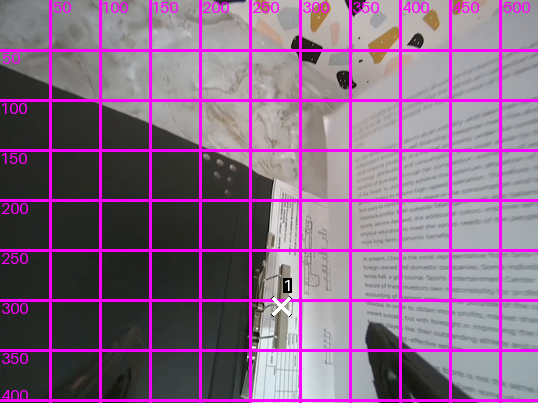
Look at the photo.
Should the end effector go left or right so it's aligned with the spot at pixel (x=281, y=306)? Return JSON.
{"value": "right"}
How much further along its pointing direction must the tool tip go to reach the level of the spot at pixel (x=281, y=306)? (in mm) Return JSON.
{"value_mm": 83}
